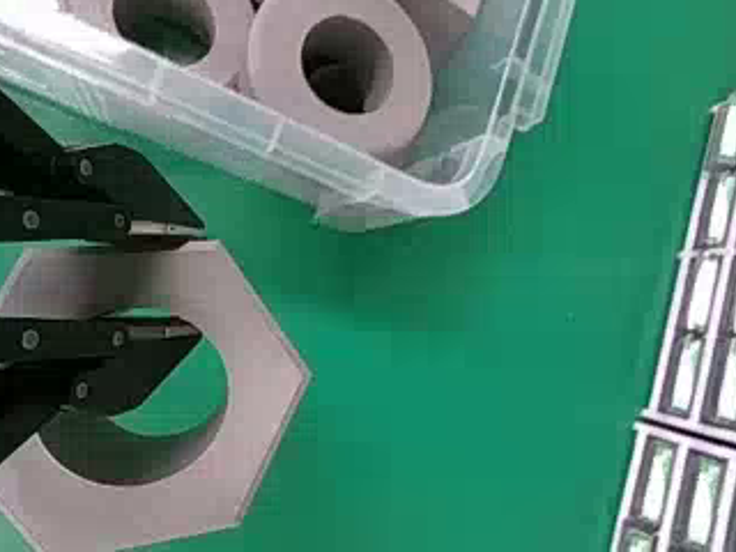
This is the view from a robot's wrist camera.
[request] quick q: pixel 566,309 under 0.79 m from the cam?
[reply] yes
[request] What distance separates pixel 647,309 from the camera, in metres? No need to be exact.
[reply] Close to 0.46 m.
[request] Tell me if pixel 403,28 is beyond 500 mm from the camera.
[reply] no
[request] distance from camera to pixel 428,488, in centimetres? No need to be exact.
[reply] Approximately 38 cm.
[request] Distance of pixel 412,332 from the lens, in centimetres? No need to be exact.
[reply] Maybe 38 cm.
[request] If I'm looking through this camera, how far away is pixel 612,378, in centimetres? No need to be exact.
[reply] The camera is 44 cm from pixel 612,378.
